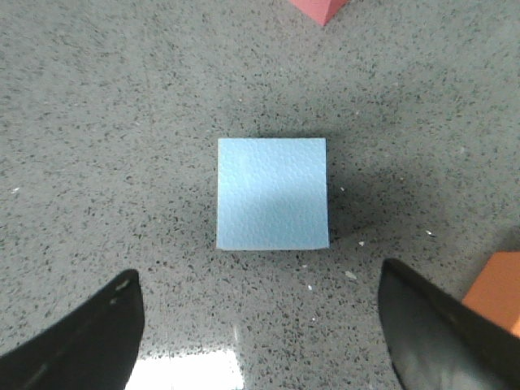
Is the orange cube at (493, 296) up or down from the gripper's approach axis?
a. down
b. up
a. down
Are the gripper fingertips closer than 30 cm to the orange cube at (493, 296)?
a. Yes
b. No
a. Yes
